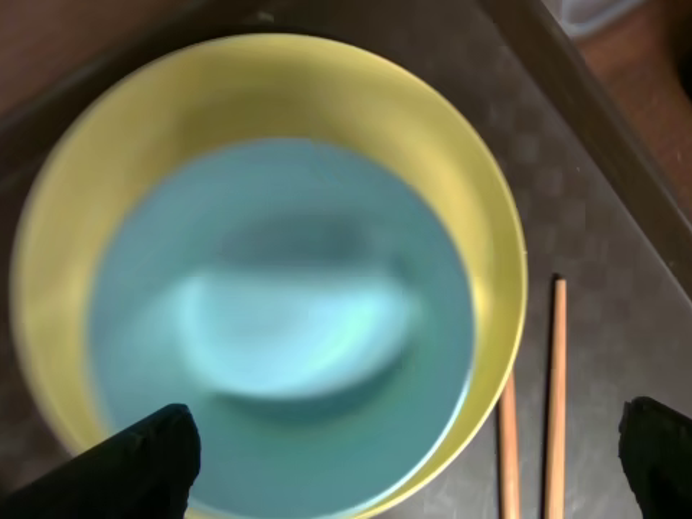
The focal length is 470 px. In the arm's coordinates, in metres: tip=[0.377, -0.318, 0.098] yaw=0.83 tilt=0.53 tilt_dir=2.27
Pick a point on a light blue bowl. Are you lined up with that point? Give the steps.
Light blue bowl: at (283, 316)
Where the gripper would land: (383, 360)
Gap right in the picture ≈ -0.040 m
Gap up in the picture ≈ 0.017 m
Picture right, in the arm's axes = (cos(yaw), sin(yaw)) = (cos(0.83), sin(0.83)) = (0.675, 0.738)
Picture up, in the arm's axes = (-sin(yaw), cos(yaw)) = (-0.738, 0.675)
Move = gap right × picture right + gap up × picture up = -0.040 × (0.675, 0.738) + 0.017 × (-0.738, 0.675) = (-0.040, -0.018) m
Target = tip + move = (0.377, -0.318) + (-0.040, -0.018) = (0.337, -0.336) m
Length of the move = √((-0.040)² + (-0.018)²) = 0.044 m
Lined up (within 0.02 m)? 0.044 ≥ 0.02, so no
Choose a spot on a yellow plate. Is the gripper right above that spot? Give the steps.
Yellow plate: at (238, 88)
Where the gripper would land: (383, 360)
Gap right in the picture ≈ -0.059 m
Gap up in the picture ≈ 0.107 m
Picture right, in the arm's axes = (cos(yaw), sin(yaw)) = (cos(0.83), sin(0.83)) = (0.675, 0.738)
Picture up, in the arm's axes = (-sin(yaw), cos(yaw)) = (-0.738, 0.675)
Move = gap right × picture right + gap up × picture up = -0.059 × (0.675, 0.738) + 0.107 × (-0.738, 0.675) = (-0.119, 0.029) m
Target = tip + move = (0.377, -0.318) + (-0.119, 0.029) = (0.258, -0.289) m
Length of the move = √((-0.119)² + 0.029²) = 0.122 m
Lined up (within 0.02 m)? 0.122 ≥ 0.02, so no
